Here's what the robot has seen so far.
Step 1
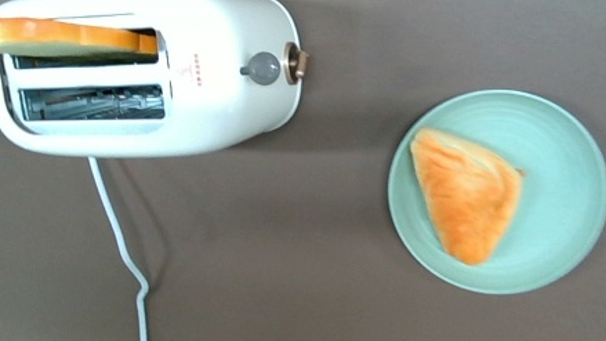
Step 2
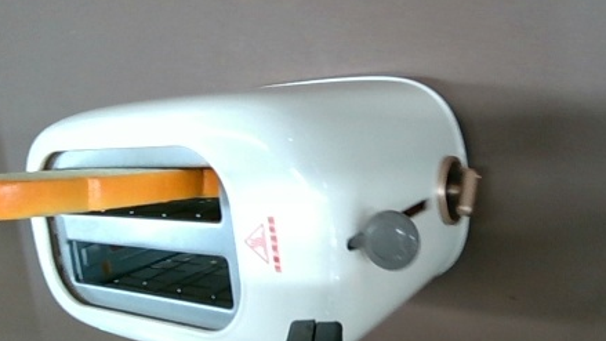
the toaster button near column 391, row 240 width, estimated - 2.3 cm
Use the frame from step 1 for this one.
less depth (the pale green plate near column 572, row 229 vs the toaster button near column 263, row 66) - the toaster button
